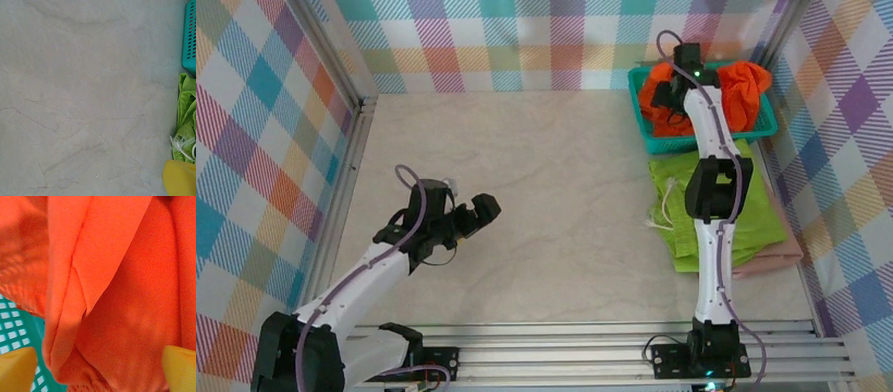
### What side-to-side motion aligns the claw with the green shorts at <195, 117>? Measure in cm. Leave out the unit. Count right as positive.
29.7

### How far does the green shorts at <195, 117> lie from the point of view of this shot? Measure in cm. Leave out the unit.
41.7

